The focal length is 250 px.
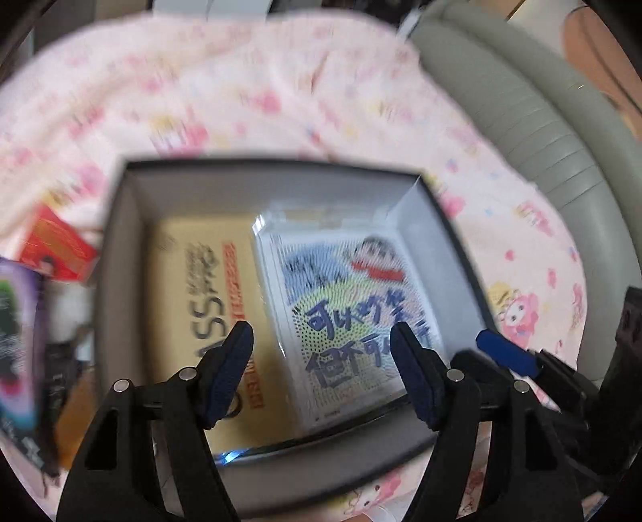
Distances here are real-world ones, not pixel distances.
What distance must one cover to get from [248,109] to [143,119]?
16.7cm

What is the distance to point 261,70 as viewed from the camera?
38.7cm

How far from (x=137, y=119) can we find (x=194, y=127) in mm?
98

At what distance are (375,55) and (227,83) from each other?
0.652 metres

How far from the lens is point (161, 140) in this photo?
241 millimetres

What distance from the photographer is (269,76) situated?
387 mm

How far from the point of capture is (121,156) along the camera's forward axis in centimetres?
20.8

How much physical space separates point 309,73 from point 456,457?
642 millimetres

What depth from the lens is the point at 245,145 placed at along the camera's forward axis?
0.289m

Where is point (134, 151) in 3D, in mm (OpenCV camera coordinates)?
(-232, -142, 219)

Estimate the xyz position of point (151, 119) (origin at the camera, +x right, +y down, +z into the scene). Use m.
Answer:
(-0.239, -0.207, 0.244)

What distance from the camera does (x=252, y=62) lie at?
388mm

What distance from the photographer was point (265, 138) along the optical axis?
1.013ft

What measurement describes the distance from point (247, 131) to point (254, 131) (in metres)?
0.011

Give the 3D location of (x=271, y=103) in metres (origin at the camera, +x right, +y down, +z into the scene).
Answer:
(-0.082, -0.274, 0.350)

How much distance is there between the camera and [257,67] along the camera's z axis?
0.386 m

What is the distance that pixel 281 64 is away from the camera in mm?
424
